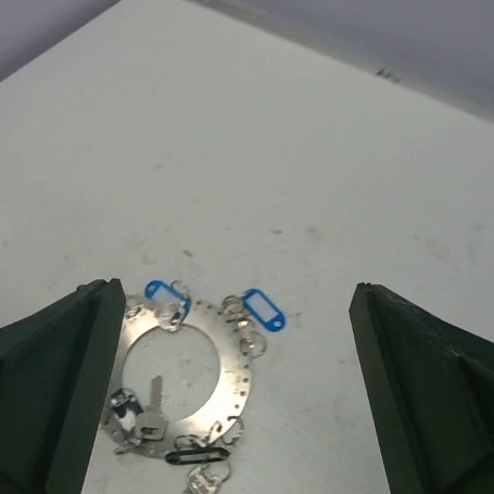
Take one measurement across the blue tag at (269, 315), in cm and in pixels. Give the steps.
Physical size: about 4.8 cm
Edge pixels: (246, 292), (282, 328)
Apparent size = sqrt((282 - 246)^2 + (328 - 292)^2) = 51 px
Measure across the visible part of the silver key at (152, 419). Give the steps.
Physical size: about 4.6 cm
Edge pixels: (152, 382), (152, 440)
Apparent size = 440 - 382 = 58 px
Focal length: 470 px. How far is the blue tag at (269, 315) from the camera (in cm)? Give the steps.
Depth = focal length * physical size / apparent size = 470 * 4.8 / 51 = 44.2 cm
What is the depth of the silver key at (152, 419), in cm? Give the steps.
Depth = focal length * physical size / apparent size = 470 * 4.6 / 58 = 37.3 cm
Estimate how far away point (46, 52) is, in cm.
67.8
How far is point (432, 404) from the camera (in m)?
0.091
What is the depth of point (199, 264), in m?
0.470
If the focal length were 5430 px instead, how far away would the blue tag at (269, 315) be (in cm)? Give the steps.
Depth = focal length * physical size / apparent size = 5430 * 4.8 / 51 = 511.1 cm
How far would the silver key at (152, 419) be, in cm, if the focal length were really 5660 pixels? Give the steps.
Depth = focal length * physical size / apparent size = 5660 * 4.6 / 58 = 448.9 cm
